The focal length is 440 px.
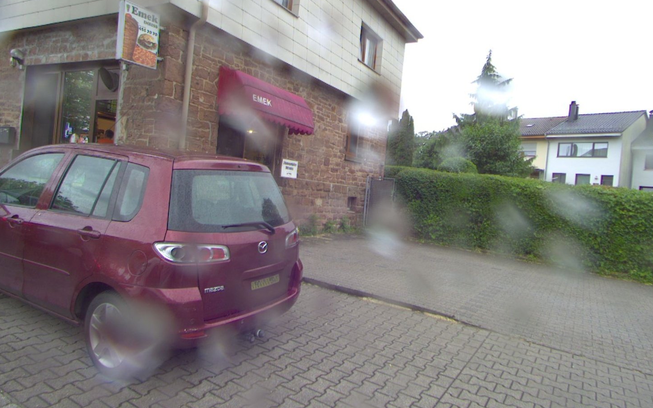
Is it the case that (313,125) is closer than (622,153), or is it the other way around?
(313,125)

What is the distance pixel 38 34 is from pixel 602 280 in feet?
44.0

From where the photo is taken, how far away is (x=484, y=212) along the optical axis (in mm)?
12095

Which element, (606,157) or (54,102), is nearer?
(54,102)

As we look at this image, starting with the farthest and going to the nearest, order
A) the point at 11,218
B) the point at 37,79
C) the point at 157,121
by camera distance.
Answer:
the point at 37,79 > the point at 157,121 > the point at 11,218

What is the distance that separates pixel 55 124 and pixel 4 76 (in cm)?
210

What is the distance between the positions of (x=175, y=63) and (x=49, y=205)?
481cm

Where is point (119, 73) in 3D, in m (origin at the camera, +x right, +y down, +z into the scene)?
(-3.71, -2.26, 8.11)

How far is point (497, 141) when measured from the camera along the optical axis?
1765cm

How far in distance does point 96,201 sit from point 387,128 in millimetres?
12656

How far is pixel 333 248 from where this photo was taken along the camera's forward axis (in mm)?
9653

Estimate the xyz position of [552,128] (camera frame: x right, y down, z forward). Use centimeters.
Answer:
(2132, -689, 4086)

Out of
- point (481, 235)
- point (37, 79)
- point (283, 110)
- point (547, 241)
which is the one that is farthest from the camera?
point (481, 235)

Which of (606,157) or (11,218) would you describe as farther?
(606,157)

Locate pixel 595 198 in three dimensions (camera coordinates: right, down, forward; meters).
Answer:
(6.78, -0.13, 10.90)

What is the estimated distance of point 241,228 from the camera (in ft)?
10.5

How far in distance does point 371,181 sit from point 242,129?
563cm

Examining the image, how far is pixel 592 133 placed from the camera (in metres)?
36.2

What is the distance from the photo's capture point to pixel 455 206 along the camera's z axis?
12.5m

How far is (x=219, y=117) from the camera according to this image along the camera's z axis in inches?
338

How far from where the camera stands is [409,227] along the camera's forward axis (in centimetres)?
1313

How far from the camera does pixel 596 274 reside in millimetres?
10501

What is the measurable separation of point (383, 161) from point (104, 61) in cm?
928
